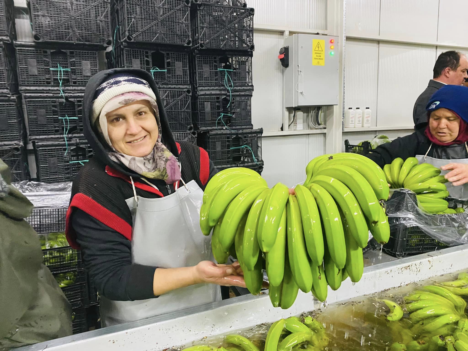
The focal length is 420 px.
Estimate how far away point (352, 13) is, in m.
3.662
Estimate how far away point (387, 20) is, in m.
3.893
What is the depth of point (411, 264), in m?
1.234
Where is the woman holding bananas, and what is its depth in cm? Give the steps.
Location: (141, 205)
Endpoints: (115, 69), (163, 312)
Apparent size = √((163 − 115)² + (312 − 69)²) = 248 px
Physical size ≈ 69.5 cm
Distance = focal length × physical size / apparent size = 420 × 69.5 / 248 = 117.7 cm
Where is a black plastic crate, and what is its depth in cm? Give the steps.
Location: (54, 68)
Endpoints: (18, 68), (99, 67)
Apparent size = √((99 − 18)² + (68 − 67)²) = 81 px
Physical size ≈ 43.5 cm
Distance = focal length × physical size / apparent size = 420 × 43.5 / 81 = 225.6 cm
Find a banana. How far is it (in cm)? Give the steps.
Location: (297, 246)
Endpoints: (290, 194), (304, 292)
Apparent size = √((304 − 290)² + (292 − 194)²) = 99 px
Physical size ≈ 19.5 cm
Distance = focal length × physical size / apparent size = 420 × 19.5 / 99 = 82.7 cm
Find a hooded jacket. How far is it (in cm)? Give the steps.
Location: (111, 207)
Endpoints: (103, 295), (142, 70)
Apparent size = √((142 − 103)² + (295 − 70)²) = 228 px
Physical size ≈ 61.4 cm
Distance = focal length × physical size / apparent size = 420 × 61.4 / 228 = 113.1 cm
